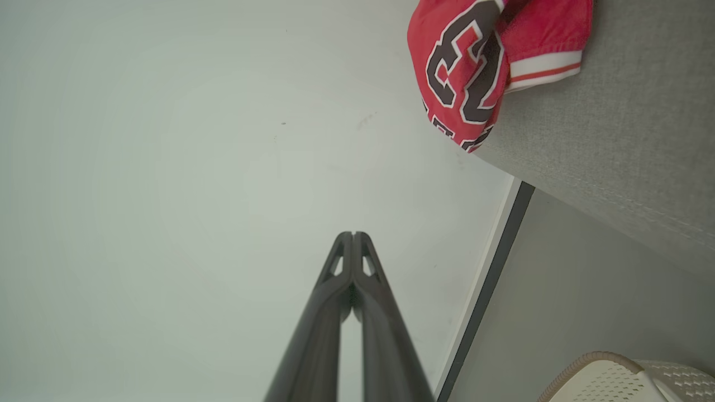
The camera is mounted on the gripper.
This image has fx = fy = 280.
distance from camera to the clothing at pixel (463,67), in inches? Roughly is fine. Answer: I'd estimate 7 inches.
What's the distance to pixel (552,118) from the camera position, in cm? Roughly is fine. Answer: 20 centimeters from the camera.
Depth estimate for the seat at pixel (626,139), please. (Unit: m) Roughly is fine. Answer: Roughly 0.15 meters.
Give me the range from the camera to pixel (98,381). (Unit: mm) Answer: Maybe 850 millimeters.
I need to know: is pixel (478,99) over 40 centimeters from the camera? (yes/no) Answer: No.
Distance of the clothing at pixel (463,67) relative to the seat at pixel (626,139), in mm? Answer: About 106 millimeters, straight-line.
